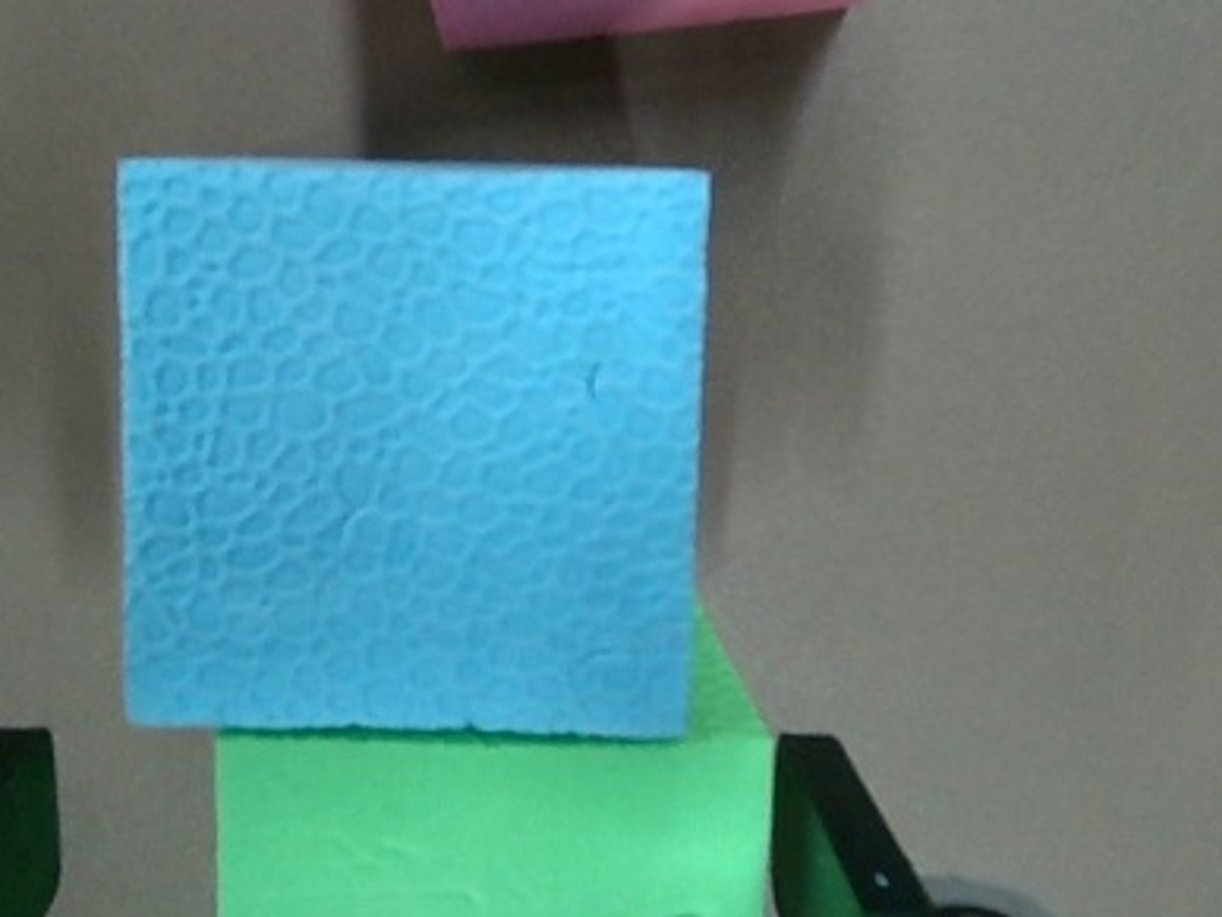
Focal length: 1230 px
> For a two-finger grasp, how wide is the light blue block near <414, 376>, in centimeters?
Maybe 5.8 centimeters.
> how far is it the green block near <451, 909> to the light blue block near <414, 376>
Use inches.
That's roughly 2.3 inches.
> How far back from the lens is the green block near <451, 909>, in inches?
The camera is 5.2 inches from the green block near <451, 909>.
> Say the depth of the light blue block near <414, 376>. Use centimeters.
It's about 12.3 centimeters away.
